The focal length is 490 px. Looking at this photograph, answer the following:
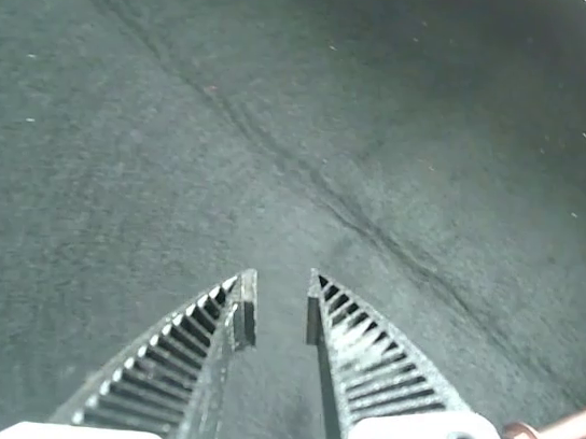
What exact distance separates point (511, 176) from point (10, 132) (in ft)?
0.79

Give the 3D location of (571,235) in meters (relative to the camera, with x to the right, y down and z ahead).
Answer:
(0.144, 0.008, 0.255)

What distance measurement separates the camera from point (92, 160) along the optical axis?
20.5cm

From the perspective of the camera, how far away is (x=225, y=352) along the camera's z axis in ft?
0.36

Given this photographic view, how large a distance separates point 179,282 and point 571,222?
0.20 m

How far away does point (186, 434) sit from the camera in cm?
8.0

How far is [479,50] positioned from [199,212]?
8.79 inches

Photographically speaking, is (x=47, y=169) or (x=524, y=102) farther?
(x=524, y=102)

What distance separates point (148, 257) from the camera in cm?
18.9

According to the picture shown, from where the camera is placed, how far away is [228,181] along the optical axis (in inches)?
8.55

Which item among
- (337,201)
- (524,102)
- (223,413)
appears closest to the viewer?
(223,413)

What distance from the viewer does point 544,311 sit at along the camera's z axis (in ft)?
0.74

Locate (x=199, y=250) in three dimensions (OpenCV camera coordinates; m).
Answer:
(-0.037, 0.012, 0.196)

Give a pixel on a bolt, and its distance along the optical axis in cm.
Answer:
[578,429], 18.0 cm

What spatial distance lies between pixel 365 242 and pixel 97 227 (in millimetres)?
112

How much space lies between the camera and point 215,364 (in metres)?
0.10

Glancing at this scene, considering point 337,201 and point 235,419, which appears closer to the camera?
point 235,419

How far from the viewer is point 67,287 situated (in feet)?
0.58
